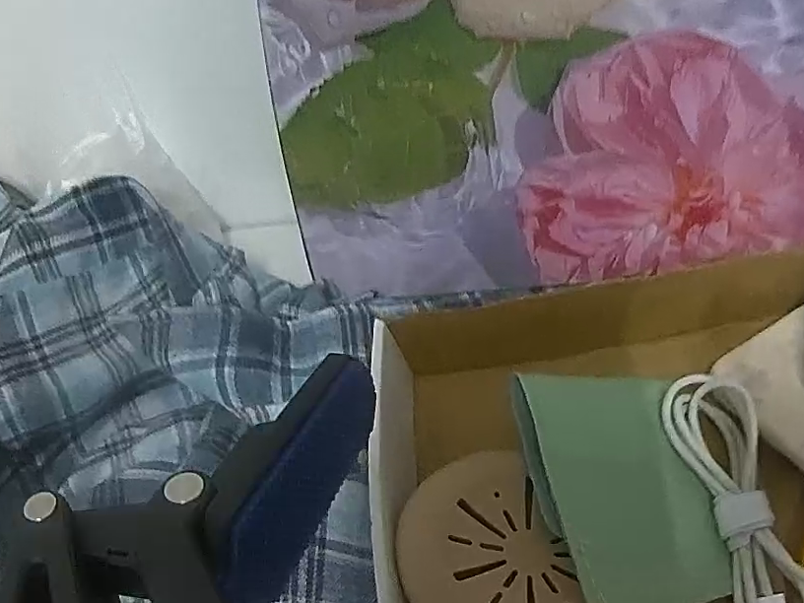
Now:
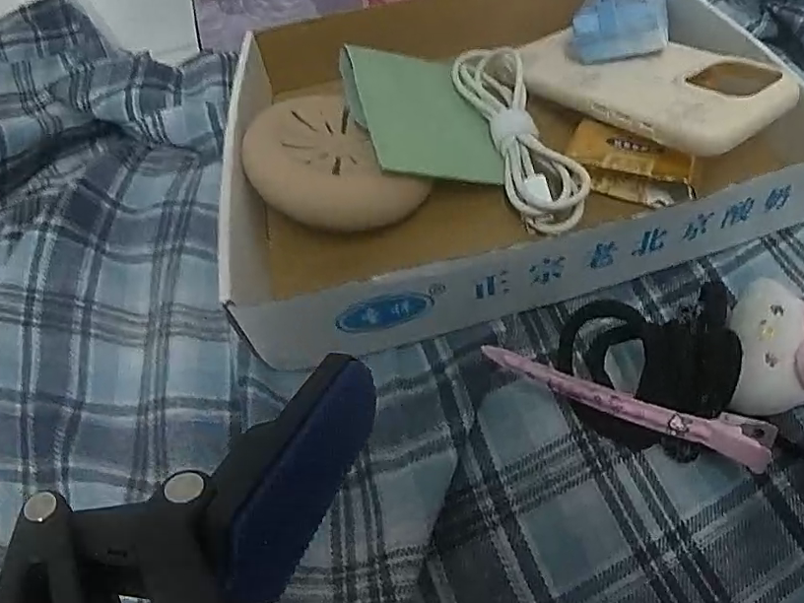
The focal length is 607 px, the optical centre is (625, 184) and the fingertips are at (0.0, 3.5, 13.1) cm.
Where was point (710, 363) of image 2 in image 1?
out of view
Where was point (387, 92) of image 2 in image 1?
[580, 458]
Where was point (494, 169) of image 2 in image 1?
[719, 576]
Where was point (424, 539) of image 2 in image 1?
out of view
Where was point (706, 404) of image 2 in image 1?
out of view
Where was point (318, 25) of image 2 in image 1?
[473, 310]
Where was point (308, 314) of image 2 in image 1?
out of view
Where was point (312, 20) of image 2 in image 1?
[465, 298]
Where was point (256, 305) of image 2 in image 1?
out of view
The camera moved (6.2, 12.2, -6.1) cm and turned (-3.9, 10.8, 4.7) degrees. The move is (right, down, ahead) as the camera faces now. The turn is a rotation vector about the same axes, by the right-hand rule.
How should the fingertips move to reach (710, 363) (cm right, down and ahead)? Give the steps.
Match in image 1: out of view, so can't triangulate
Estimated depth ≈ 16.5 cm
Right of the camera ≈ 2.4 cm
Down from the camera ≈ 5.0 cm
Offset = (right, down, depth) - fingertips = (2.4, 5.0, 16.5) - (0.0, 3.5, 13.1) = (2.4, 1.5, 3.4) cm
Between the fingers? no
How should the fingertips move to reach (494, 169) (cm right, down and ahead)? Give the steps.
Match in image 1: (719, 576)
Lens distortion: too large to triangulate
Estimated depth ≈ 24.1 cm
Right of the camera = (x - centre x) × depth / focal length = (494 - 625) × 24.1 / 607 = -5.2 cm
Down from the camera = (y - centre y) × depth / focal length = (169 - 184) × 24.1 / 607 = -0.6 cm
Offset = (right, down, depth) - fingertips = (-5.2, -0.6, 24.1) - (0.0, 3.5, 13.1) = (-5.2, -4.1, 11.0) cm
Between the fingers? no
